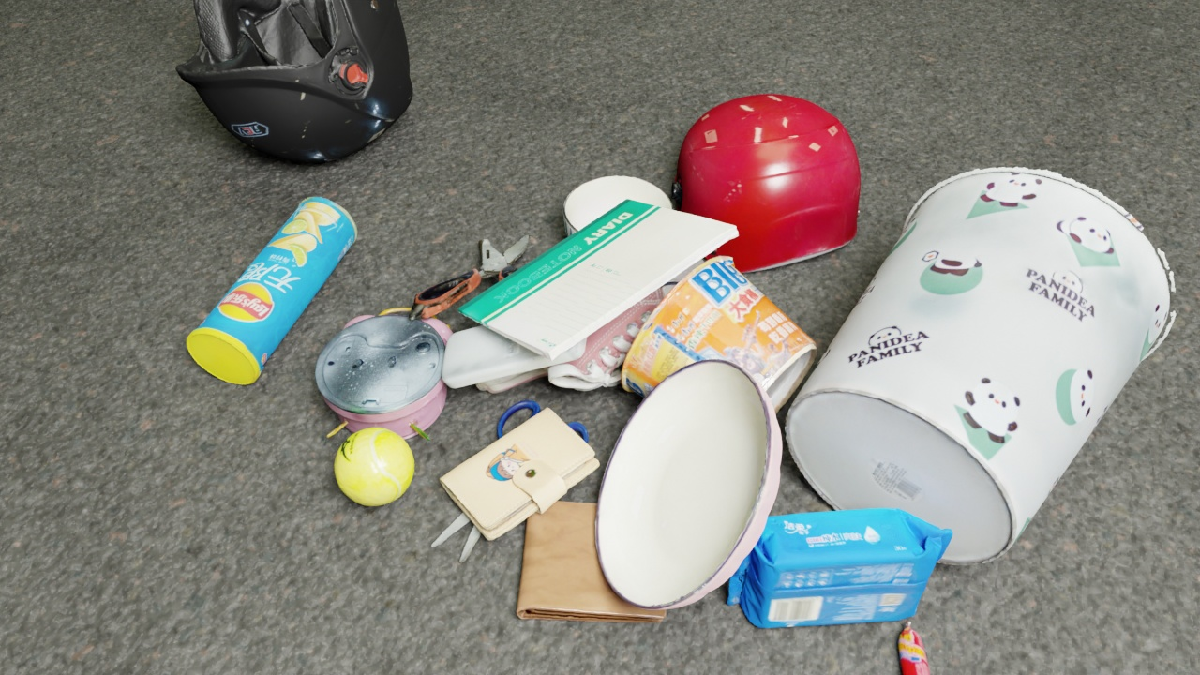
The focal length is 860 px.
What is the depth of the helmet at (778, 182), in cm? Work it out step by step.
Opposite edges: (672, 186), (860, 185)
Real size across the view ≈ 20.8 cm
Size in pixels = sqrt((860 - 672)^2 + (186 - 185)^2) = 188 px
Depth = focal length * real size / size in pixels = 860 * 20.8 / 188 = 95.1 cm
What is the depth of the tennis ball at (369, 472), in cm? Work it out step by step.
Opposite edges: (333, 467), (415, 467)
Real size across the view ≈ 6.8 cm
Size in pixels = 415 - 333 = 82 px
Depth = focal length * real size / size in pixels = 860 * 6.8 / 82 = 71.3 cm
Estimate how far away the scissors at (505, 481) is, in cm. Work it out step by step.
Opposite edges: (432, 546), (578, 423)
Real size across the view ≈ 16.6 cm
Size in pixels = sqrt((578 - 432)^2 + (546 - 423)^2) = 191 px
Depth = focal length * real size / size in pixels = 860 * 16.6 / 191 = 74.7 cm
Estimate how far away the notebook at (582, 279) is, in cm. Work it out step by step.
Opposite edges: (459, 309), (738, 232)
Real size across the view ≈ 25.2 cm
Size in pixels = sqrt((738 - 459)^2 + (309 - 232)^2) = 289 px
Depth = focal length * real size / size in pixels = 860 * 25.2 / 289 = 75.0 cm
